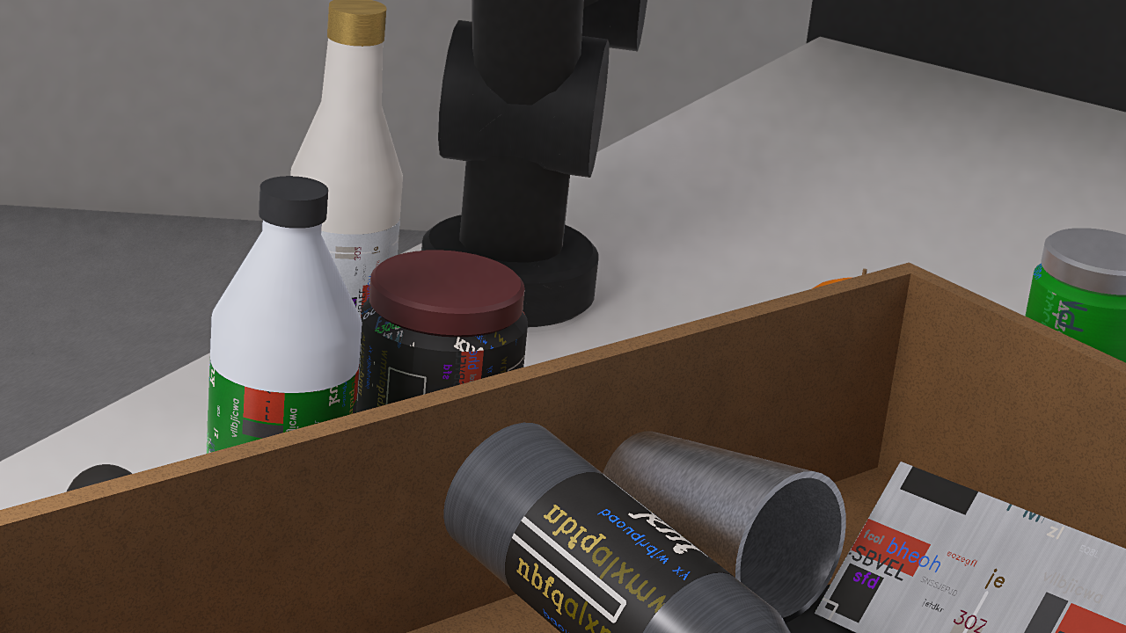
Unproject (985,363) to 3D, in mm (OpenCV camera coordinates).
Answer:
(221, 25, 1216)

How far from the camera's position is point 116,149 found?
3.549 m

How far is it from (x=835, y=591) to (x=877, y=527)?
35 millimetres

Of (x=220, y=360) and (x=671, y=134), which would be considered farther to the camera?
(x=671, y=134)

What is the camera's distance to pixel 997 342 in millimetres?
1207

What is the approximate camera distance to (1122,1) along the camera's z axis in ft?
6.301

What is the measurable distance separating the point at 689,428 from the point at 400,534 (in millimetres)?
181

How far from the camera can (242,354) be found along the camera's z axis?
40.37 inches

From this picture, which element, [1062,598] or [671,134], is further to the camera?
[671,134]

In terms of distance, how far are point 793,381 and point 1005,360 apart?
0.110 metres

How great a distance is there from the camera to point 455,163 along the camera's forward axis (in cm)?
359.9

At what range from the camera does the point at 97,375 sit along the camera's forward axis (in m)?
3.063

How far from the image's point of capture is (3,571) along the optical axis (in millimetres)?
916

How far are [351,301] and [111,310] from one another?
7.446ft

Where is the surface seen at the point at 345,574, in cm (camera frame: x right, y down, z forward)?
(-9.8, 11.6, 104.4)

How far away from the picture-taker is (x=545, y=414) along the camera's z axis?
109.3 cm

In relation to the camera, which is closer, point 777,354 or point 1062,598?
point 1062,598
